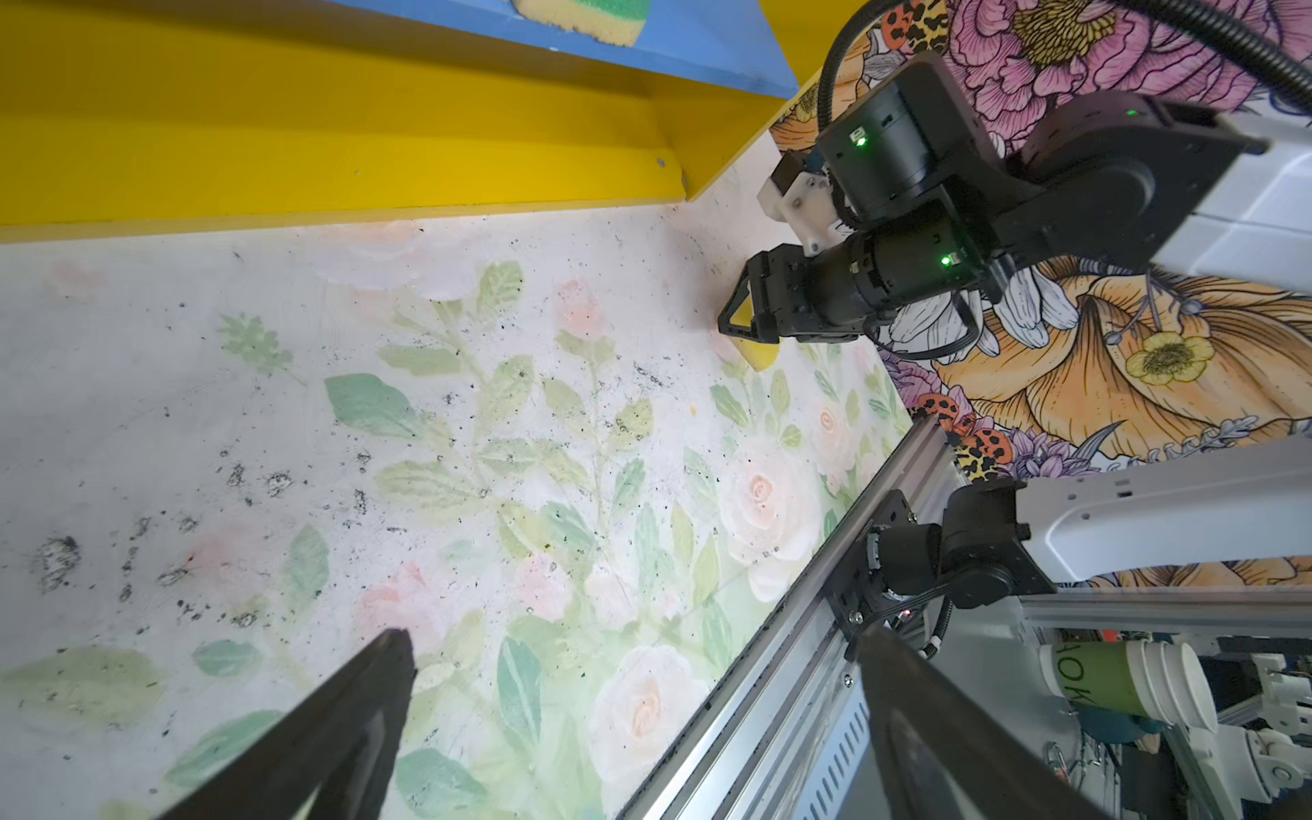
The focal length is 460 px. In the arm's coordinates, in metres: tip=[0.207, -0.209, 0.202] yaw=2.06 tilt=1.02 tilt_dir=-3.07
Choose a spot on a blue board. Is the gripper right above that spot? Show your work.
Blue board: pixel (708, 41)
Where the gripper would land: (428, 638)
Offset right in the picture ≈ 0.089 m
Offset up in the picture ≈ 0.341 m
Picture right, in the arm's axes = (cos(yaw), sin(yaw)) = (cos(2.06), sin(2.06)) = (-0.470, 0.883)
Picture up, in the arm's axes = (-sin(yaw), cos(yaw)) = (-0.883, -0.470)
Move = offset right × picture right + offset up × picture up = 0.089 × (-0.470, 0.883) + 0.341 × (-0.883, -0.470) = (-0.343, -0.082) m
Goal = tip + move = (0.207, -0.209) + (-0.343, -0.082) = (-0.136, -0.291) m
Length of the move = √((-0.343)² + (-0.082)²) = 0.353 m
Lined up (within 0.02 m)? 0.353 ≥ 0.02, so no
